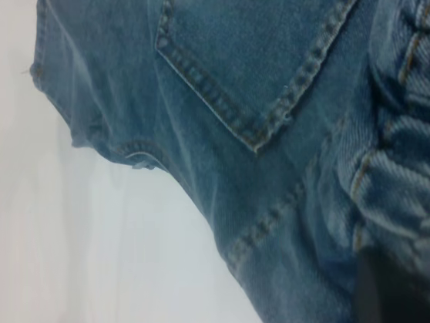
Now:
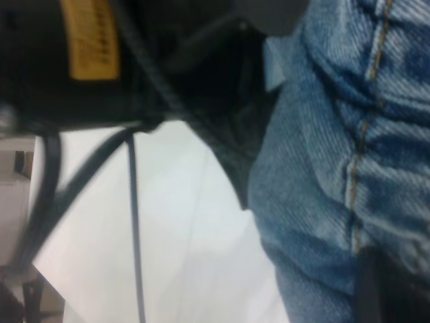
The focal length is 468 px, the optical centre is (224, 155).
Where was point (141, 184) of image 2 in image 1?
[42, 284]
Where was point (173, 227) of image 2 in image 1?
[71, 315]
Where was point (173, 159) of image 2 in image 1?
[54, 254]
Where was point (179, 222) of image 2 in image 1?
[73, 309]
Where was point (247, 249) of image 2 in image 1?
[113, 316]
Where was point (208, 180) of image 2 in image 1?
[78, 264]
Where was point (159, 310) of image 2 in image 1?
out of view
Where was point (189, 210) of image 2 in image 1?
[75, 296]
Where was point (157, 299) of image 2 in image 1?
out of view
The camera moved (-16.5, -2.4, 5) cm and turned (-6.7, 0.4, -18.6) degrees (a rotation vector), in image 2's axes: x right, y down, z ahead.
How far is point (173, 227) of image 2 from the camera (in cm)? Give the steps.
In image 1: (71, 315)
Lens distortion: small
With the camera's turn undone = (71, 315) rotated by (6.7, -0.4, 18.6) degrees = (38, 202)
Disparity in x = 38 − 173 = -135 px
Pixels from centre = 38 − 224 = -186 px
Depth = (focal length × move right − pixels from centre × move ahead) / disparity = (468 × (-16.5) − (-186) × 5) / (-135) = (-7722 − (-930)) / (-135) = -6792 / (-135) = 50.3 cm
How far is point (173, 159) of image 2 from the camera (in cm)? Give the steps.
In image 1: (54, 254)
Lens distortion: small
With the camera's turn undone = (54, 254) rotated by (6.7, -0.4, 18.6) degrees = (38, 140)
Disparity in x = 38 − 173 = -135 px
Pixels from centre = 38 − 224 = -186 px
Depth = (focal length × move right − pixels from centre × move ahead) / disparity = (468 × (-16.5) − (-186) × 5) / (-135) = (-7722 − (-930)) / (-135) = -6792 / (-135) = 50.3 cm
